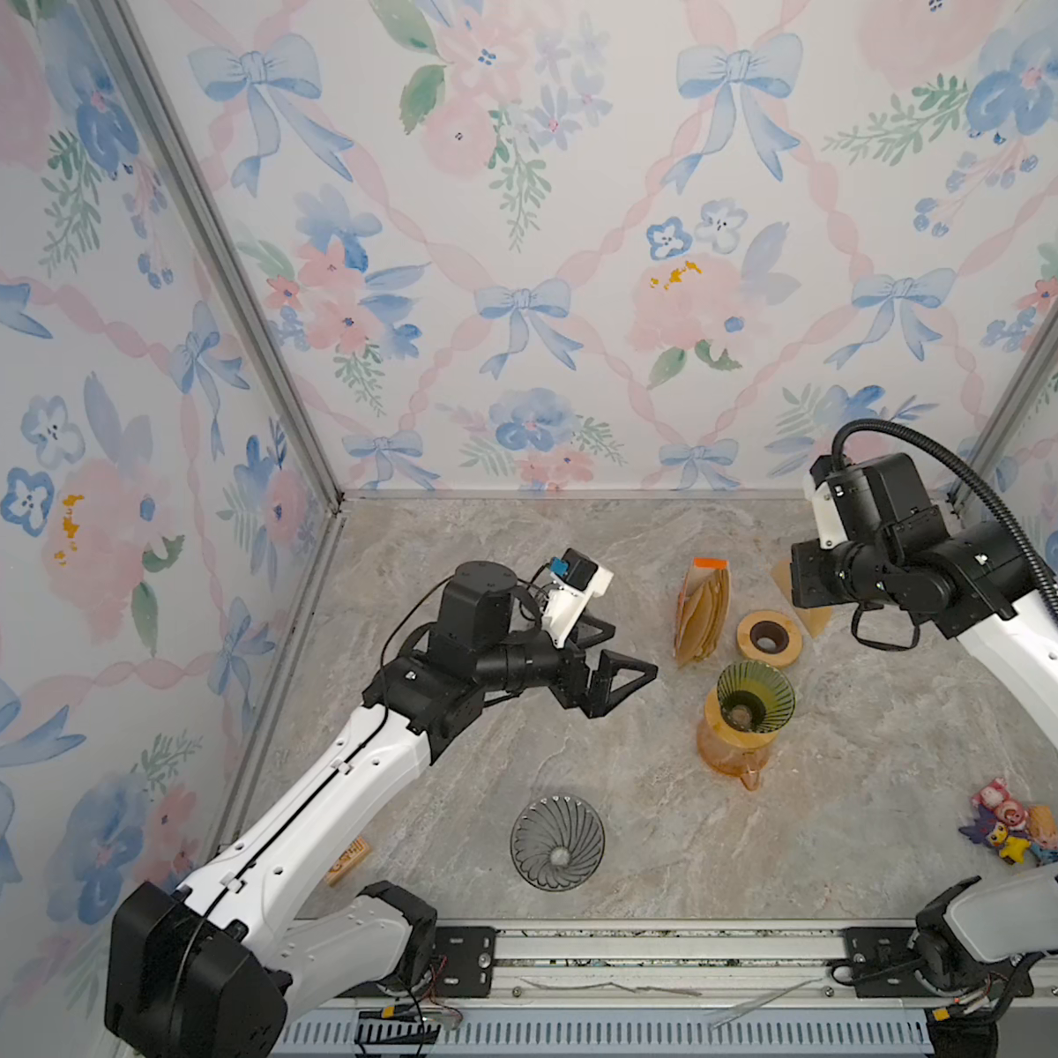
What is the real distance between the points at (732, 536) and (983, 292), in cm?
53.3
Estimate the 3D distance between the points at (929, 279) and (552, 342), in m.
0.571
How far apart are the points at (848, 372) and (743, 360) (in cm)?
17.8
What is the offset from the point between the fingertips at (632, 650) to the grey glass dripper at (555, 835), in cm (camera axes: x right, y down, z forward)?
-9.3, 24.3, 9.3
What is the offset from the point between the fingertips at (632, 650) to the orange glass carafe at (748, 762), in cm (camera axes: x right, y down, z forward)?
17.0, 18.2, 19.4
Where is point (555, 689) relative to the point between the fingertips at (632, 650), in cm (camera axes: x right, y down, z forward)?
-8.0, 3.2, -5.8
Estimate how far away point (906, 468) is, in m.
0.532
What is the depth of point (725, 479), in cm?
127.3
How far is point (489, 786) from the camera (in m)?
0.889
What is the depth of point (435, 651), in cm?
59.4
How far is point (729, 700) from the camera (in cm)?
87.0
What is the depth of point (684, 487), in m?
1.287
